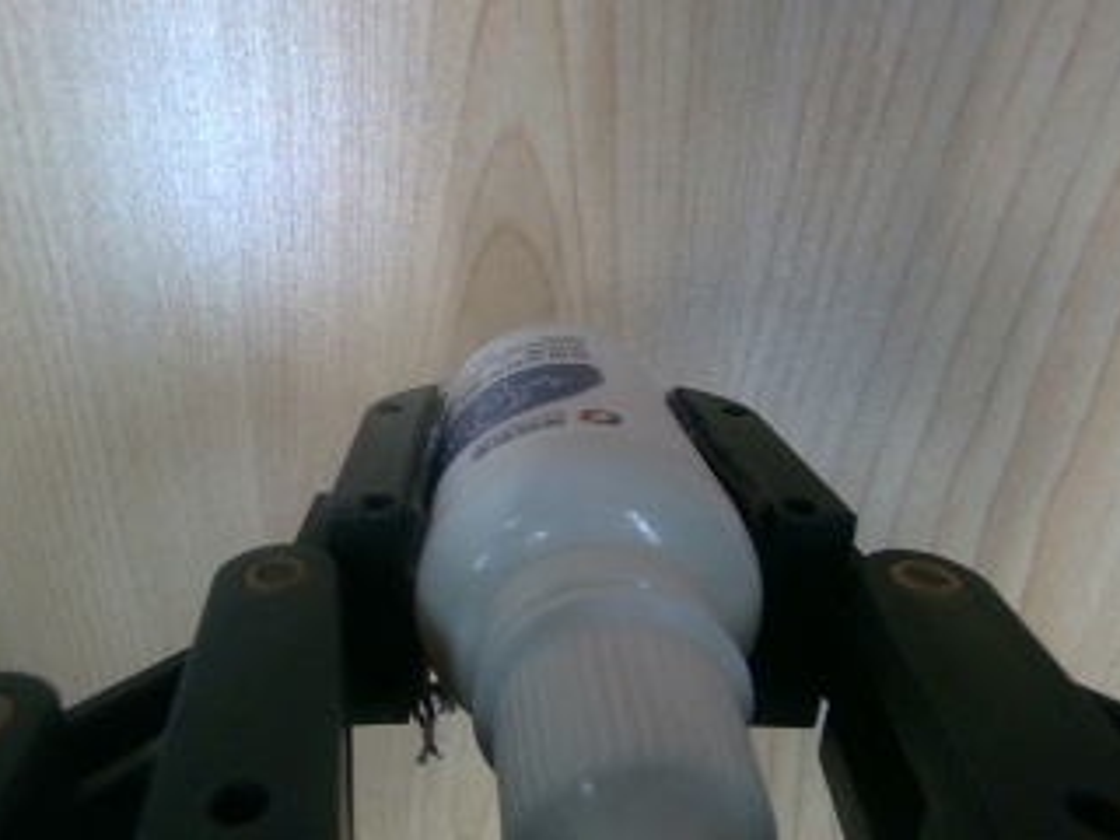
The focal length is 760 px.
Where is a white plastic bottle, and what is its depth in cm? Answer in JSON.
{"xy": [589, 589], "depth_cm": 6.3}
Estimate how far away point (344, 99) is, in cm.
11.9
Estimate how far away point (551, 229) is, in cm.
12.8
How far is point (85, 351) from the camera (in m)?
0.137
